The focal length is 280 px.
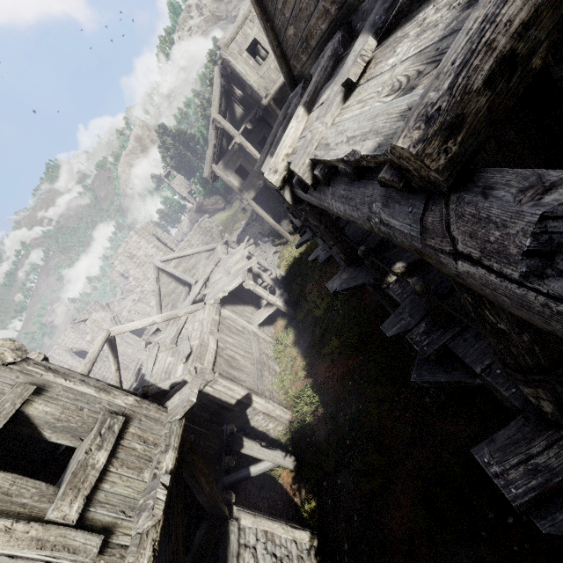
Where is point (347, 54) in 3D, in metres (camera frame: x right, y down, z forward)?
(1.00, -3.45, 4.29)

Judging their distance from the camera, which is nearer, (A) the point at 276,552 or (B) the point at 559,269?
(B) the point at 559,269

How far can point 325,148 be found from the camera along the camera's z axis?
116 inches

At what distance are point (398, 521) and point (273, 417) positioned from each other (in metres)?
6.31

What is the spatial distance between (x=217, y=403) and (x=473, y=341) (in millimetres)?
9987

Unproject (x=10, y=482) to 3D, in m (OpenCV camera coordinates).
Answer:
(-2.91, 2.16, 3.02)

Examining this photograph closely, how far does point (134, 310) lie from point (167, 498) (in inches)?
1261

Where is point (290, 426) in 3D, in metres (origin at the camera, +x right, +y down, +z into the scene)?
(0.37, 5.78, 11.23)

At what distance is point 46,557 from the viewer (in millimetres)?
2809

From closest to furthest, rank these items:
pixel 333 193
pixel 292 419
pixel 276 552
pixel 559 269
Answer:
1. pixel 559 269
2. pixel 333 193
3. pixel 276 552
4. pixel 292 419

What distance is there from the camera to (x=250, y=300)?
60.7ft

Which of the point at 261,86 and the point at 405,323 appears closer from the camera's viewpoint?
the point at 405,323

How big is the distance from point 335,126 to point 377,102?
73 centimetres

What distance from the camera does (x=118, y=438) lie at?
4.10m

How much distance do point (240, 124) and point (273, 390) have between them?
20.2 metres

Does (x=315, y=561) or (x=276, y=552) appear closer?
(x=276, y=552)

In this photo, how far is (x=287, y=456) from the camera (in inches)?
378

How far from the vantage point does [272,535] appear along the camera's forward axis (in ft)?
22.4

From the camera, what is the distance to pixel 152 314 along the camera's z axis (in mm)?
32656

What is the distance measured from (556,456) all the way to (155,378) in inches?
451

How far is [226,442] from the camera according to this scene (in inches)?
336

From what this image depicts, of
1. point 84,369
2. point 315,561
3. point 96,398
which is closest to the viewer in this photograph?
point 96,398

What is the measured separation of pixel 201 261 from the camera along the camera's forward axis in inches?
912
